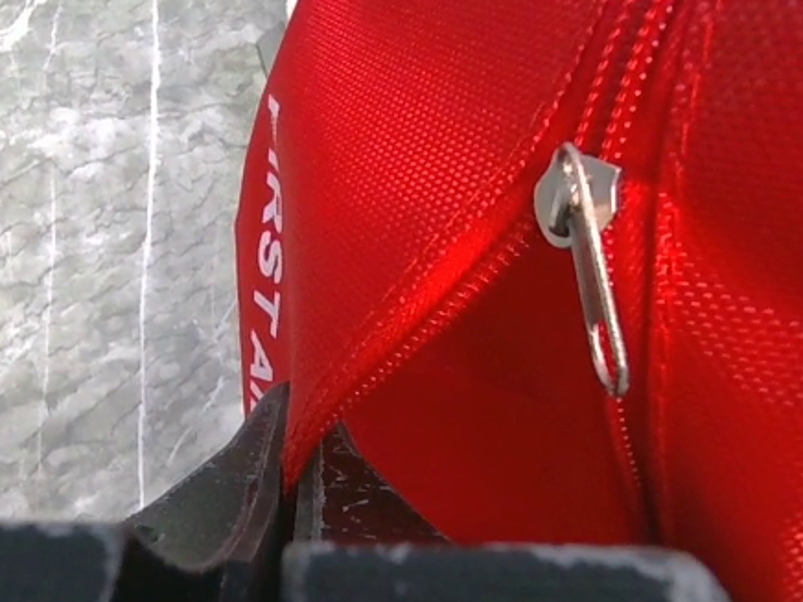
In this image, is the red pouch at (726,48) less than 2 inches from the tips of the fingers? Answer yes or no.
no
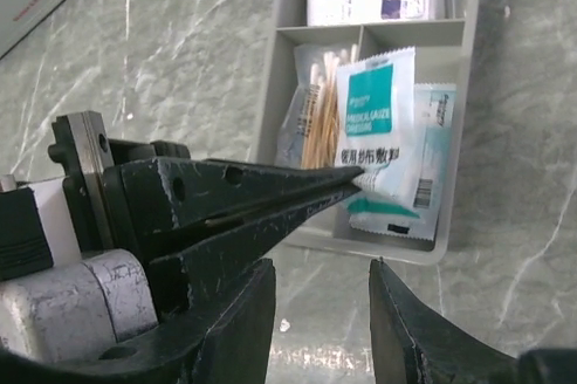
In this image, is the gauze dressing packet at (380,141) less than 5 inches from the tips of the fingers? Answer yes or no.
yes
